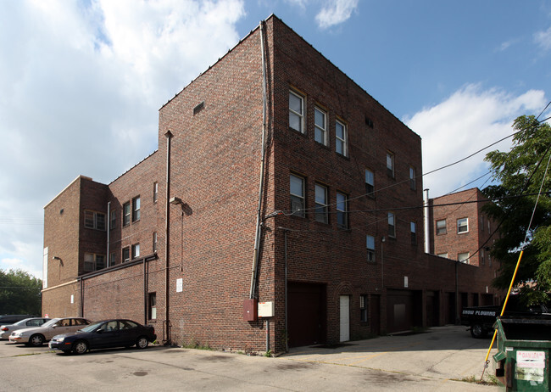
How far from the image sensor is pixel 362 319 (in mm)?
19062

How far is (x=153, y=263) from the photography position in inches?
824

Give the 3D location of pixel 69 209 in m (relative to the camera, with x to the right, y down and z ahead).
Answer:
(-16.10, 1.03, 33.38)

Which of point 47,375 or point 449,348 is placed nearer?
point 47,375

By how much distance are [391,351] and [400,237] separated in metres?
9.59

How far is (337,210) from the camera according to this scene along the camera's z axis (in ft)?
59.2

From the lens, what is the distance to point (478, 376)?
34.3ft

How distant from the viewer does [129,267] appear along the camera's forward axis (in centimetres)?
2327

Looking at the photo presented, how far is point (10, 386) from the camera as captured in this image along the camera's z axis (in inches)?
387

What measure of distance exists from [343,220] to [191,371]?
952 centimetres

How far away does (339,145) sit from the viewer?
1931 cm

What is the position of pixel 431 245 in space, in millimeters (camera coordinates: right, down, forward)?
(12844, 4072, 35000)

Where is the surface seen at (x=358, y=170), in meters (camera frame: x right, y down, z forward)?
(3.88, -1.21, 20.00)

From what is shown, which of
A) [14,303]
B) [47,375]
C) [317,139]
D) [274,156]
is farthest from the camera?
[14,303]

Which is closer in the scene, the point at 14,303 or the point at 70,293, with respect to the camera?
the point at 70,293

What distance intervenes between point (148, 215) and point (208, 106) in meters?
11.5

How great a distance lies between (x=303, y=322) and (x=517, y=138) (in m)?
12.7

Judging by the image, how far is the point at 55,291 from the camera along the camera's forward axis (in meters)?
33.1

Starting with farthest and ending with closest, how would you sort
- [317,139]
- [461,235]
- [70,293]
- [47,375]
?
[461,235] > [70,293] > [317,139] > [47,375]

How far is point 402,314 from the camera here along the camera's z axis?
23.2 meters

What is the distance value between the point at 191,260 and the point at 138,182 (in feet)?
43.5

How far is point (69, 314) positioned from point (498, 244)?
2759 cm

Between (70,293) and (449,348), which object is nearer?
(449,348)
